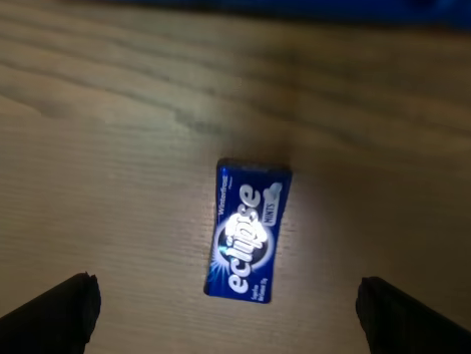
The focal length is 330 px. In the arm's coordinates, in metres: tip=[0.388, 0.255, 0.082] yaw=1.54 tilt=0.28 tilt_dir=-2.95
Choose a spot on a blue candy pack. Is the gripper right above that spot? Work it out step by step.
Blue candy pack: pixel (251, 231)
Spot straight below the gripper: (243, 206)
Offset right in the image ≈ 0.004 m
Offset up in the image ≈ -0.013 m
Image right, in the arm's axes = (cos(yaw), sin(yaw)) = (cos(1.54), sin(1.54)) = (0.031, 1.000)
Image up, in the arm's axes = (-sin(yaw), cos(yaw)) = (-1.000, 0.031)
Move = offset right · image right + offset up · image up = 0.004 · (0.031, 1.000) + (-0.013) · (-1.000, 0.031) = (0.013, 0.004) m
Target = tip + move = (0.388, 0.255) + (0.013, 0.004) = (0.401, 0.259) m
Distance to move = √(0.013² + 0.004²) = 0.014 m
Lined up (within 0.02 m)? 0.014 < 0.02, so yes
